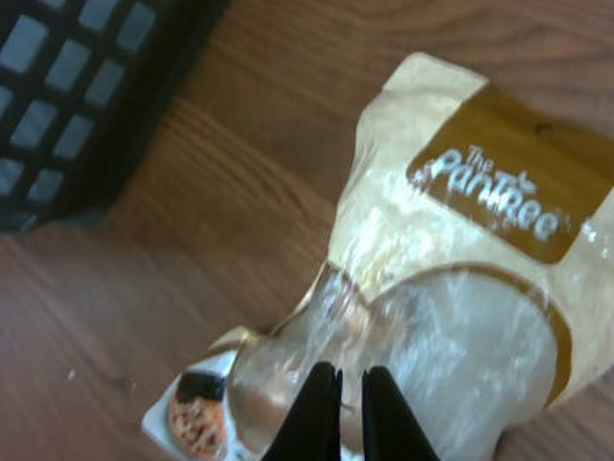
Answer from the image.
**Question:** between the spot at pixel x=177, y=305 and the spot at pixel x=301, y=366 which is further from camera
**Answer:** the spot at pixel x=177, y=305

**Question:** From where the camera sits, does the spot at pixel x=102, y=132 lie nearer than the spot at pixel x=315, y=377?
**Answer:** no

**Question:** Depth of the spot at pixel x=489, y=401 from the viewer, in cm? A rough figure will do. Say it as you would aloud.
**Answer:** sixteen centimetres

